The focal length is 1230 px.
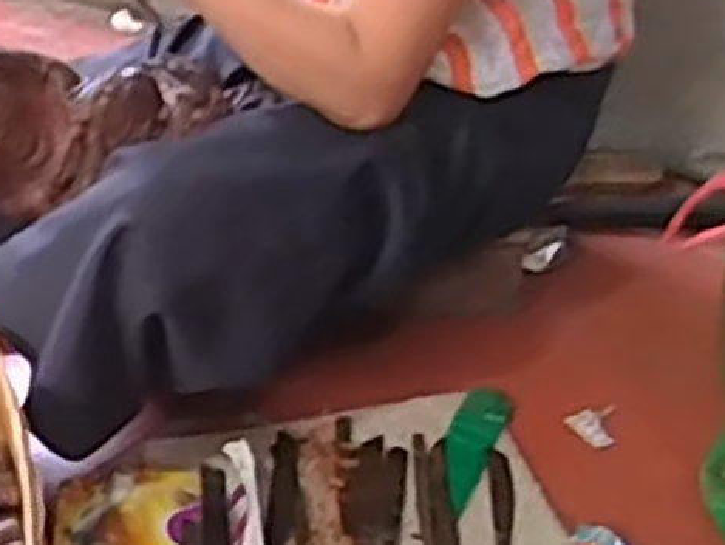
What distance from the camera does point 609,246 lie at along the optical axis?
4.486 ft

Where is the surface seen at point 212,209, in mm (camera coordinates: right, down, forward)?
(-105, -44, 865)

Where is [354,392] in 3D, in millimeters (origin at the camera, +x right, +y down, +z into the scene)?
(-7, 112, 1148)

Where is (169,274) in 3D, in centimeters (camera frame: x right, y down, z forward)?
(-13.8, 0.2, 87.7)

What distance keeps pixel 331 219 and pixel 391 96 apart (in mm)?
120

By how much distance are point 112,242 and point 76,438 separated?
6.32 inches

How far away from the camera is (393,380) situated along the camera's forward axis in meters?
1.160

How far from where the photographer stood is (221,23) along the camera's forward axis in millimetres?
982

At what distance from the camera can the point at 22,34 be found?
2.094 m

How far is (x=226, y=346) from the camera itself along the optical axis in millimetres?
953

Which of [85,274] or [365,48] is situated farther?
[365,48]

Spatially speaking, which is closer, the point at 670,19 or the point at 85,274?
the point at 85,274

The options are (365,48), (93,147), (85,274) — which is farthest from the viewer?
(93,147)

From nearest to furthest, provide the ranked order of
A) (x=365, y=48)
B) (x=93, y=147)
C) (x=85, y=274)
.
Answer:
(x=85, y=274), (x=365, y=48), (x=93, y=147)

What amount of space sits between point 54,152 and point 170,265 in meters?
0.295

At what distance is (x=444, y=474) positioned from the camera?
1.036 meters

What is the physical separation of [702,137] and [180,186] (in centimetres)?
83.0

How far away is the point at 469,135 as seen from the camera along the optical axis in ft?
3.558

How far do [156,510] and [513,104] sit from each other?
46.3 cm

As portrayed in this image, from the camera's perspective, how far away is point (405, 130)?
102.2cm

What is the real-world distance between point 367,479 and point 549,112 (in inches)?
14.55

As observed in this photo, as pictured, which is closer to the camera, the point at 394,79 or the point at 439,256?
the point at 394,79

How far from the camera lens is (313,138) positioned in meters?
0.978
